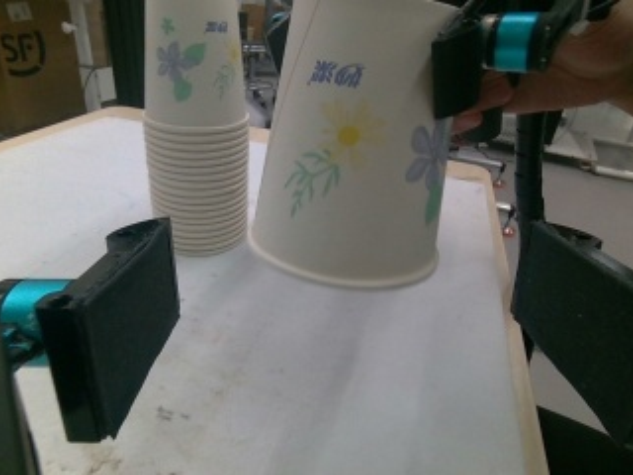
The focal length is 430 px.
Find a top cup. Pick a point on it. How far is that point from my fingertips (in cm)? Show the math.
Where the fingertips would meet: at (343, 265), depth ≈ 11.4 cm
Top cup: at (194, 86), depth ≈ 26.0 cm
Forward = object depth - fingertip depth = 26.0 - 11.4 = 14.6 cm
Right of the fingertips ≈ -7.8 cm
Down from the fingertips ≈ -9.9 cm
Total distance = √(forward² + right² + down²) = √(14.6² + (-7.8)² + (-9.9)²) = 19.3 cm
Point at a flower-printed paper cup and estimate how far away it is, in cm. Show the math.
Location: (351, 187)
Edges: (272, 131), (447, 149)
Apparent size = √((447 - 272)² + (149 - 131)²) = 176 px
Actual size ≈ 5.4 cm
Distance from the camera = focal length · actual size / apparent size = 430 · 5.4 / 176 = 13.2 cm
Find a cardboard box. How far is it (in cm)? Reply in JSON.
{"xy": [16, 50], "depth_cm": 208.3}
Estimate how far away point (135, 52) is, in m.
1.304
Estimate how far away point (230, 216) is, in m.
0.312
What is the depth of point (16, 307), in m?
0.075
